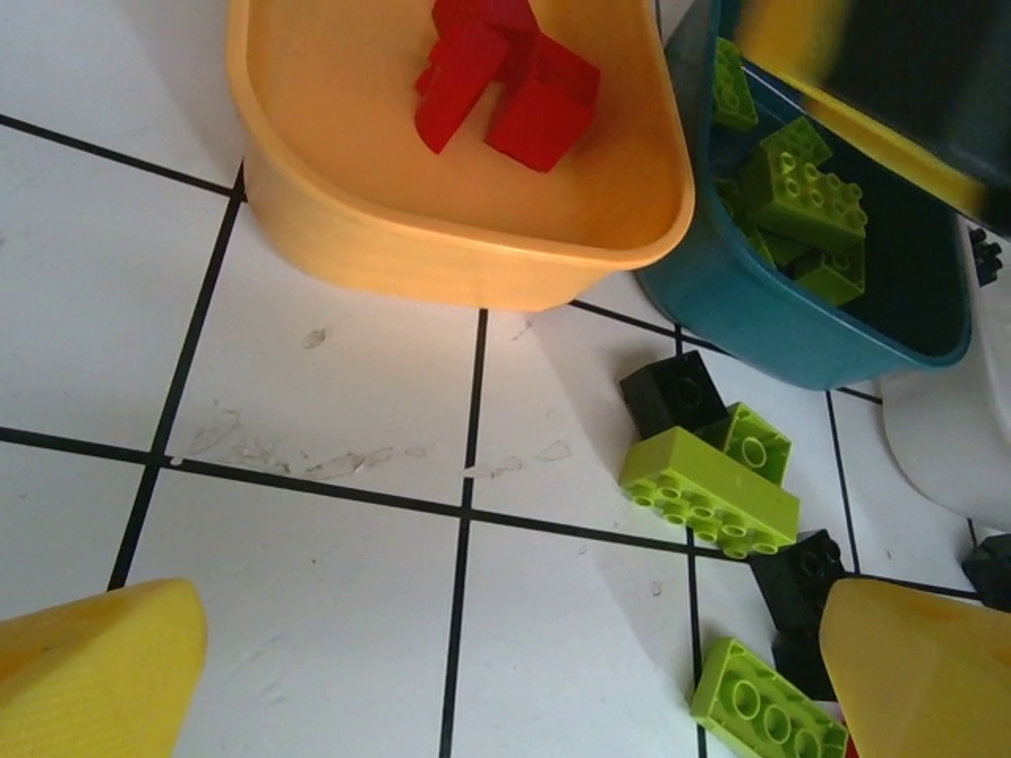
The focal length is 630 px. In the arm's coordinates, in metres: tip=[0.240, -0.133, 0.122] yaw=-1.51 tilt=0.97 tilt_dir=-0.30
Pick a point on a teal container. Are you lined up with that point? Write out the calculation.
Teal container: at (820, 307)
Spot straight below the gripper: (336, 635)
Error right in the picture ≈ 0.158 m
Error up in the picture ≈ 0.118 m
Picture right, in the arm's axes = (cos(yaw), sin(yaw)) = (cos(-1.51), sin(-1.51)) = (0.061, -0.998)
Picture up, in the arm's axes = (-sin(yaw), cos(yaw)) = (0.998, 0.061)
Move = error right × picture right + error up × picture up = 0.158 × (0.061, -0.998) + 0.118 × (0.998, 0.061) = (0.127, -0.150) m
New position = tip + move = (0.240, -0.133) + (0.127, -0.150) = (0.367, -0.283) m
Length of the move = √(0.127² + (-0.150)²) = 0.197 m
Lined up (within 0.02 m)? 0.197 ≥ 0.02, so no
